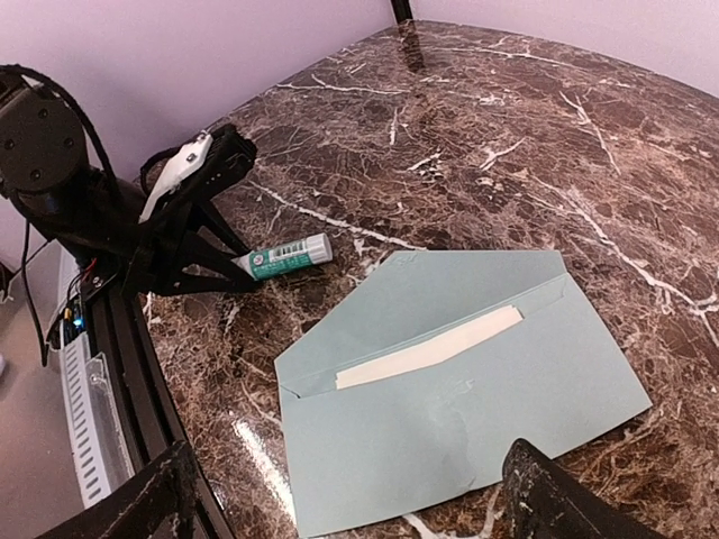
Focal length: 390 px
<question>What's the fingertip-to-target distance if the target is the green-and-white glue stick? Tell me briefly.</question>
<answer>approx 230 millimeters</answer>
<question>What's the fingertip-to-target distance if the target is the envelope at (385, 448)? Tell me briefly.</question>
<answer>approx 129 millimeters</answer>
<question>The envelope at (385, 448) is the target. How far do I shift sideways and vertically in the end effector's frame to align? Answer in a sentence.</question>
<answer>Shift 21 millimeters right and 97 millimeters down.</answer>
